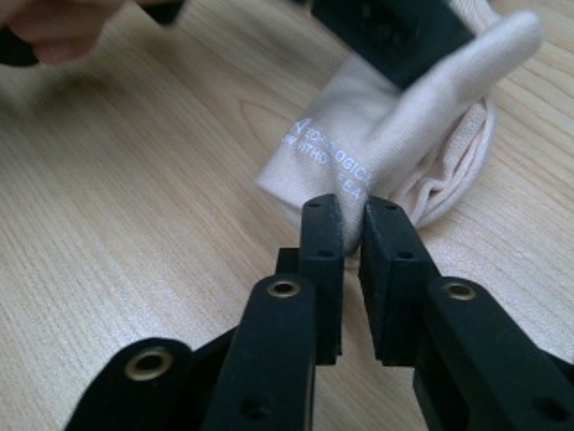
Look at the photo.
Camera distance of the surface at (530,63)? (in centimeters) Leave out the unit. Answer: 14.8
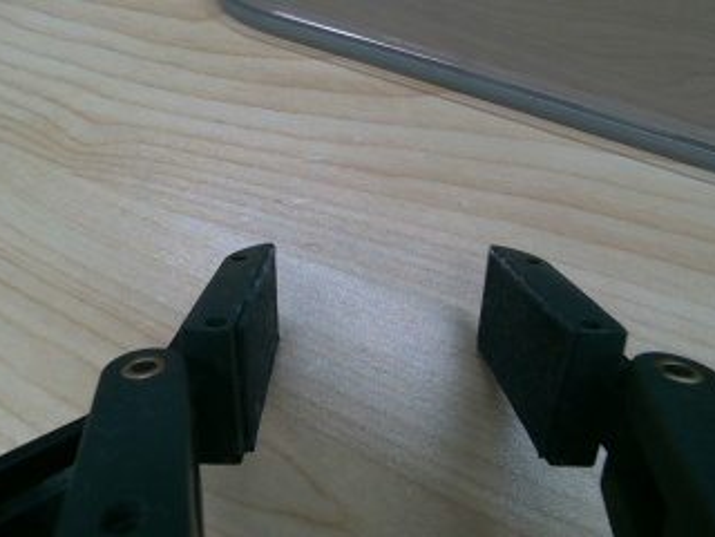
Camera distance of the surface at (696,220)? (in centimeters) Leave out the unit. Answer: 12.8
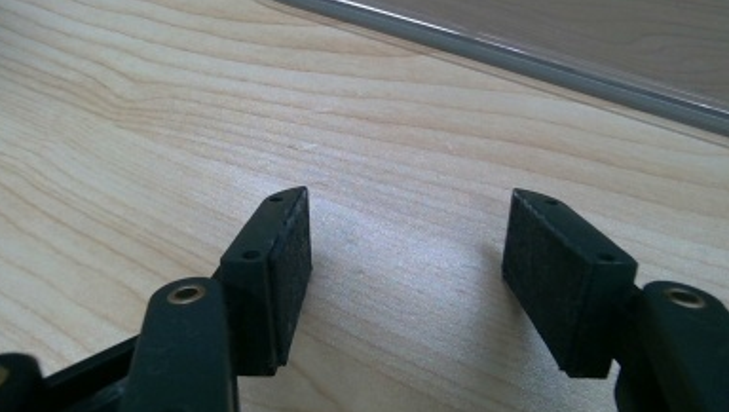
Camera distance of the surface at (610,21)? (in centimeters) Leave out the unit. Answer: 15.2
